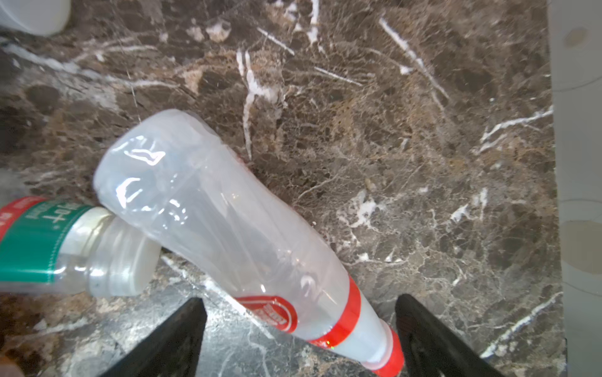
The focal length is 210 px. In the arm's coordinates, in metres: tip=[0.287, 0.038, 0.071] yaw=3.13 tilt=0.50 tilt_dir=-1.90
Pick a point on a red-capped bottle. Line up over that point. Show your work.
Red-capped bottle: at (228, 228)
Where the gripper would land: (294, 293)
Gap right in the image ≈ -0.031 m
Gap up in the image ≈ 0.033 m
Image right, in the arm's axes = (cos(yaw), sin(yaw)) = (cos(3.13), sin(3.13)) = (-1.000, 0.012)
Image up, in the arm's axes = (-sin(yaw), cos(yaw)) = (-0.012, -1.000)
Move = gap right * image right + gap up * image up = -0.031 * (-1.000, 0.012) + 0.033 * (-0.012, -1.000) = (0.031, -0.033) m
New position = tip + move = (0.287, 0.038) + (0.031, -0.033) = (0.318, 0.005) m
Length of the move = sqrt(0.031^2 + (-0.033)^2) = 0.045 m
Already lined up (within 0.02 m)? 0.045 >= 0.02, so no
